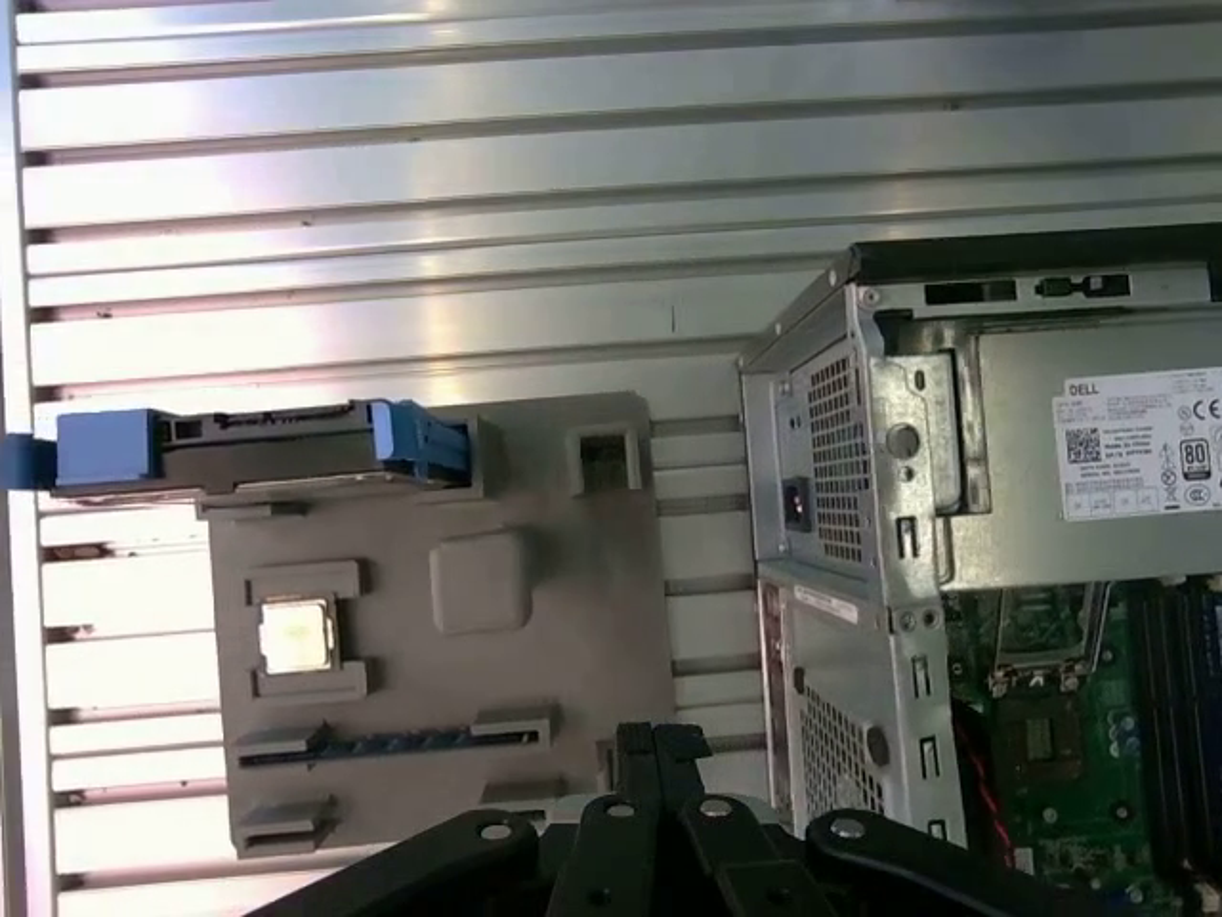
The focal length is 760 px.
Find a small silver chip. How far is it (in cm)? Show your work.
Pixel: (298, 625)
Edge pixels: (259, 638), (335, 633)
Span in pixels = √((335 − 259)² + (638 − 633)²) = 76 px
Actual span ≈ 3.6 cm
Distance = focal length × actual span / span in pixels = 760 × 3.6 / 76 = 36.0 cm
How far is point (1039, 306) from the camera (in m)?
0.22
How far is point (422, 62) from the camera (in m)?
0.39
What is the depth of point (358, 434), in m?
0.22
